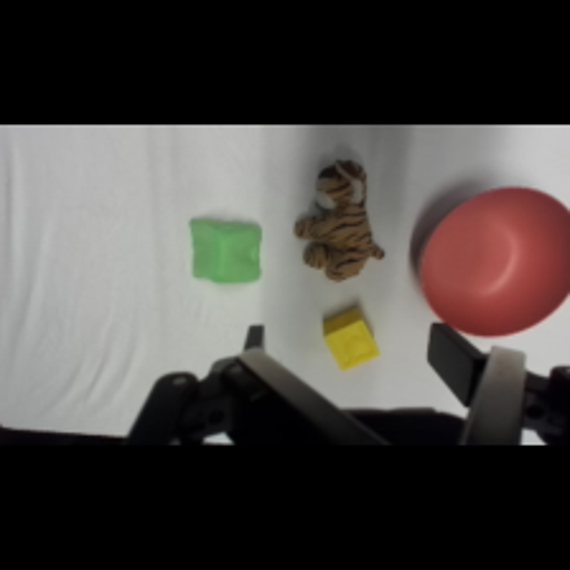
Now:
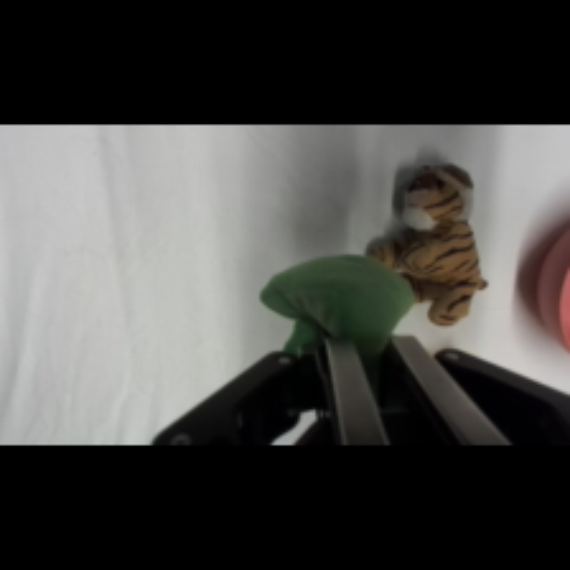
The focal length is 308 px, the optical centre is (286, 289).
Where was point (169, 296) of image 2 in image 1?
[146, 248]
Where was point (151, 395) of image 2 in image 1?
[130, 325]
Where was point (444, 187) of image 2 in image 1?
[341, 177]
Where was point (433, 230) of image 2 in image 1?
[334, 209]
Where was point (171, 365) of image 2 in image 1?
[146, 302]
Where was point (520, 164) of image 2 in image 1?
[412, 164]
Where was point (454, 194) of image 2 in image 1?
[346, 183]
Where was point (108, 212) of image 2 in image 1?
[102, 180]
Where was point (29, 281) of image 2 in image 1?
[41, 229]
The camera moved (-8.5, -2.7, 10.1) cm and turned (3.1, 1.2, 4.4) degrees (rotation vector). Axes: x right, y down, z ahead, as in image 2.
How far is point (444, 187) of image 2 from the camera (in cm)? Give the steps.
In image 1: (341, 177)
Lens distortion: small
With the camera's turn undone = (341, 177) rotated by (-3.1, -1.2, -4.4) degrees = (326, 192)
Parallax in x = 326 − 444 = -118 px
Pixels from centre = 326 − 286 = 40 px
Depth = (focal length × move right − pixels from centre × move ahead) / parallax = (308 × (-8.5) − 40 × 10.1) / (-118) = (-2618 − 404) / (-118) = -3022 / (-118) = 25.6 cm
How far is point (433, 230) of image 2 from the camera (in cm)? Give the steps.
In image 1: (334, 209)
Lens distortion: small
With the camera's turn undone = (334, 209) rotated by (-3.1, -1.2, -4.4) degrees = (321, 224)
Parallax in x = 321 − 433 = -112 px
Pixels from centre = 321 − 286 = 35 px
Depth = (focal length × move right − pixels from centre × move ahead) / parallax = (308 × (-8.5) − 35 × 10.1) / (-112) = (-2618 − 353.5) / (-112) = -2971.5 / (-112) = 26.5 cm
